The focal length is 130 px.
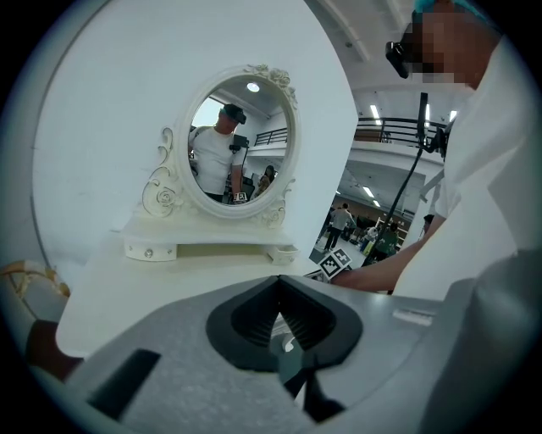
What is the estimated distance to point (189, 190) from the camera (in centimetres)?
42.2

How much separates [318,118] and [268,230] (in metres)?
0.76

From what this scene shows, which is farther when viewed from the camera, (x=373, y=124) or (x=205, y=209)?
(x=373, y=124)

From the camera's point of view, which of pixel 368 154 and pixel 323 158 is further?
pixel 368 154

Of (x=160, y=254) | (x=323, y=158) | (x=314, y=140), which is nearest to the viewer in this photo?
(x=160, y=254)

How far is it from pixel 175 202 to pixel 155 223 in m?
0.11

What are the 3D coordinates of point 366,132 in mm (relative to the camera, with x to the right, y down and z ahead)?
(2562, -2314, 2695)

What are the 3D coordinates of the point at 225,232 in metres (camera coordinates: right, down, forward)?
(-0.206, 0.071, 0.531)

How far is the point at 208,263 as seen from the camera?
0.44 metres

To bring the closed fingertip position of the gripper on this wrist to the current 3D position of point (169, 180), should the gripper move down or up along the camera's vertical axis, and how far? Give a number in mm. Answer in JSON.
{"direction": "up", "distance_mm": 179}

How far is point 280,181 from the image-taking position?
654 mm

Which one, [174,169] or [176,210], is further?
[176,210]

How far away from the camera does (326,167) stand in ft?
2.91

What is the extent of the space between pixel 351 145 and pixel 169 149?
4.563ft

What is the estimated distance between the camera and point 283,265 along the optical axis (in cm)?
61.4

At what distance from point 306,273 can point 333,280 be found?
0.864ft

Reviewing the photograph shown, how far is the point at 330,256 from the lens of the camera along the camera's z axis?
374mm

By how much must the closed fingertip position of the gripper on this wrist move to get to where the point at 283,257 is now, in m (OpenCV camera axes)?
(0.039, 0.141, 0.480)

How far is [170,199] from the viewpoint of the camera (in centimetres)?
39.3

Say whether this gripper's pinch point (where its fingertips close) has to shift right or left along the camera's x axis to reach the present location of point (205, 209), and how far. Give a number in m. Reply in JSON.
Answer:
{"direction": "left", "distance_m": 0.285}

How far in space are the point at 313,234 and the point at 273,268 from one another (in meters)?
0.67

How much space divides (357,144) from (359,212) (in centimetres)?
330.8

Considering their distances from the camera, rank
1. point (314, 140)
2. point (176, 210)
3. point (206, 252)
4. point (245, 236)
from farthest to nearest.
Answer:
point (314, 140) > point (245, 236) > point (206, 252) > point (176, 210)

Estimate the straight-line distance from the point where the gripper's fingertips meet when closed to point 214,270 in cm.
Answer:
40.5

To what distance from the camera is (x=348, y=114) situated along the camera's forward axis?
84.8 cm

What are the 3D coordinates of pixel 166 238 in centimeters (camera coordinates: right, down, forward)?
(-33.4, 7.0, 32.9)

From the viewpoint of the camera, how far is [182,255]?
410 mm
